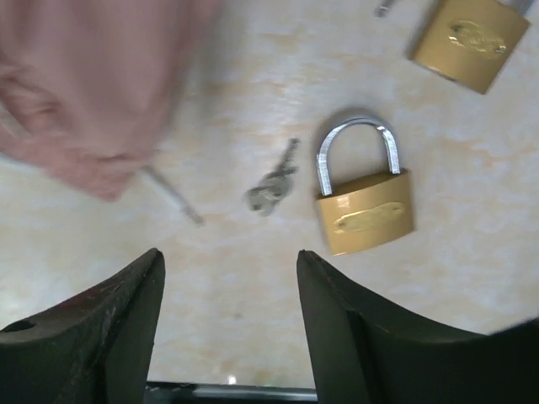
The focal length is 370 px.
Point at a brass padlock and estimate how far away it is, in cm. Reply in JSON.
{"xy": [365, 209], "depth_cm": 25.9}
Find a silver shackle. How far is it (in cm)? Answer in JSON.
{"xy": [367, 118], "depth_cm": 24.3}
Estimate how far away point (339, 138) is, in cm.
25.0
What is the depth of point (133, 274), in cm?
11.0
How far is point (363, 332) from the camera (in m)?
0.071
